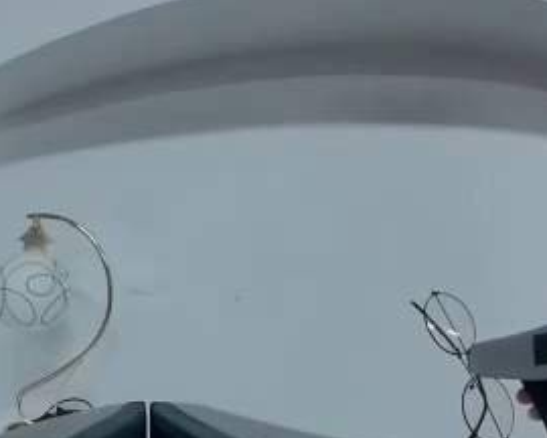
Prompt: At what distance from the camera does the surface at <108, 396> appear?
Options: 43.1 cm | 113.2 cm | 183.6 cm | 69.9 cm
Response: 43.1 cm

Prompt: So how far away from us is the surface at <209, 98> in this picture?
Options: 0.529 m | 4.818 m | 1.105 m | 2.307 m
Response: 0.529 m

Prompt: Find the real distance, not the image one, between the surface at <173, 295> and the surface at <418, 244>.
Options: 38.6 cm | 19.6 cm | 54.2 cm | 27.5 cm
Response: 38.6 cm

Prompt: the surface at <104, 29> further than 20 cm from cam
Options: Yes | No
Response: Yes

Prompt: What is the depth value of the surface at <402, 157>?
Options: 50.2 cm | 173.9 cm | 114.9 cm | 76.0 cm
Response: 50.2 cm

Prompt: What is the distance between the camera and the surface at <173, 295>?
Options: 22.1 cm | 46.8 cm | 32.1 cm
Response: 46.8 cm

